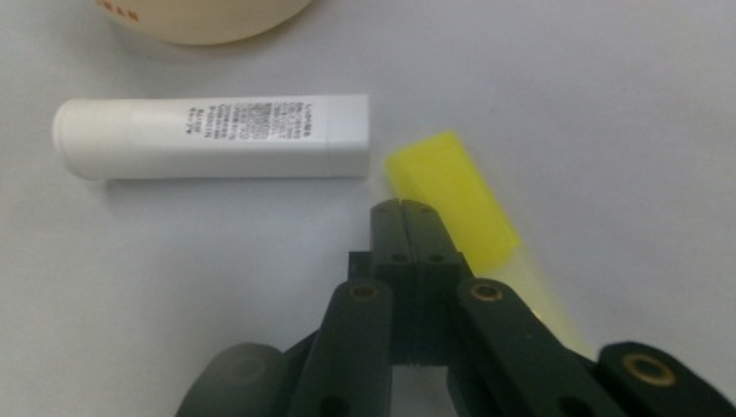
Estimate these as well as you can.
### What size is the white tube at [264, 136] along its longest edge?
3.4 inches end to end.

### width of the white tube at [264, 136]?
0.9 inches wide.

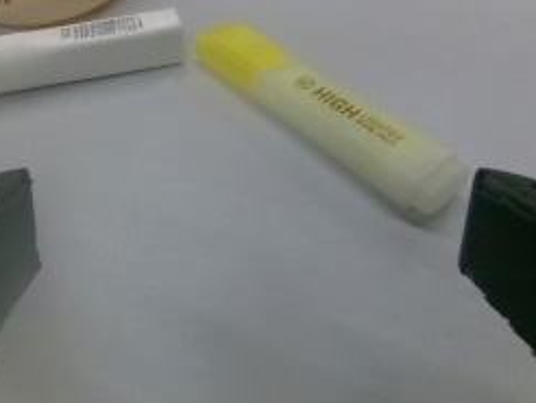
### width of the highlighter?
0.9 inches wide.

